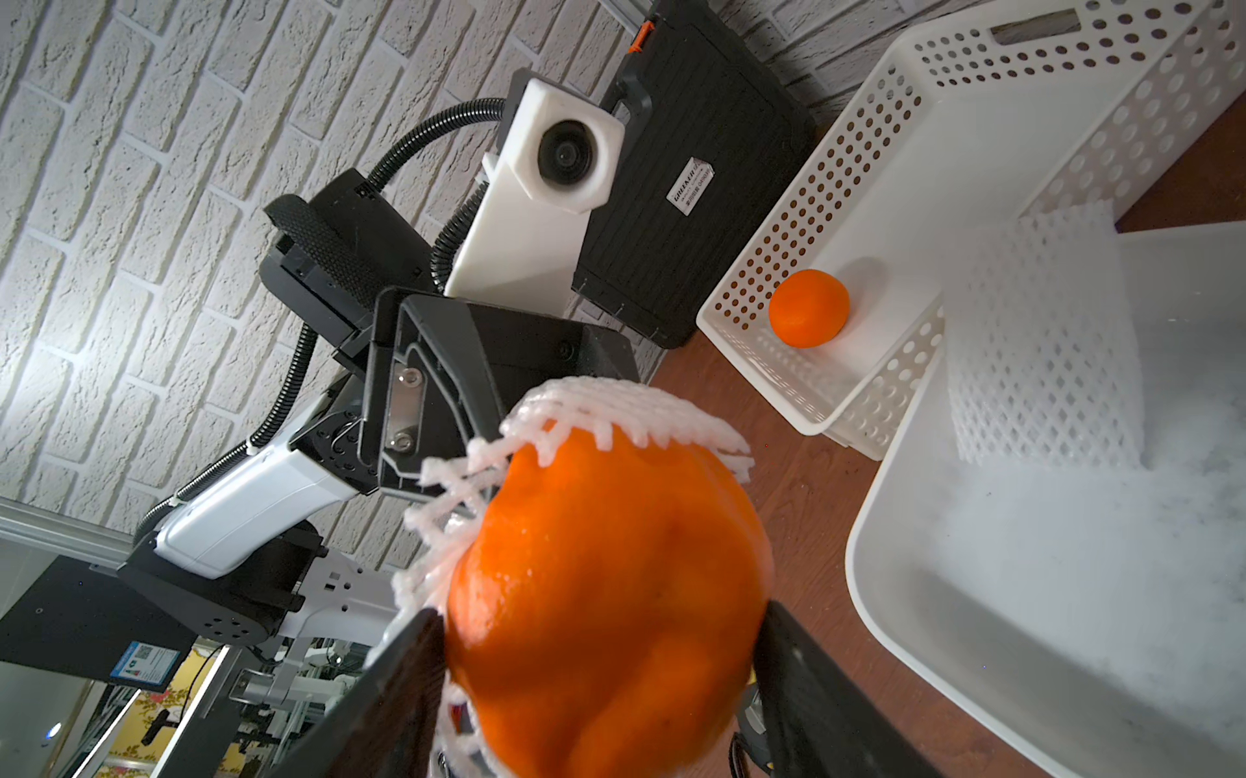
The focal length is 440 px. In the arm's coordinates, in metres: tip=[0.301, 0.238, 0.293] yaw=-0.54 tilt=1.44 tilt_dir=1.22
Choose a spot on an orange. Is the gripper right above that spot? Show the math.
Orange: pixel (607, 592)
Spot straight below the gripper: (604, 630)
Error right in the picture: about 0.020 m
Error up in the picture: about -0.003 m
Picture right, in the arm's axes = (cos(yaw), sin(yaw)) = (cos(-0.54), sin(-0.54)) = (0.858, -0.514)
Picture up, in the arm's axes = (-sin(yaw), cos(yaw)) = (0.514, 0.858)
Move = error right * picture right + error up * picture up = 0.020 * (0.858, -0.514) + (-0.003) * (0.514, 0.858) = (0.016, -0.013) m
Goal = tip + move = (0.301, 0.238) + (0.016, -0.013) = (0.317, 0.225) m
Length of the move = sqrt(0.016^2 + (-0.013)^2) = 0.021 m
Lined up (within 0.02 m)? 0.021 >= 0.02, so no
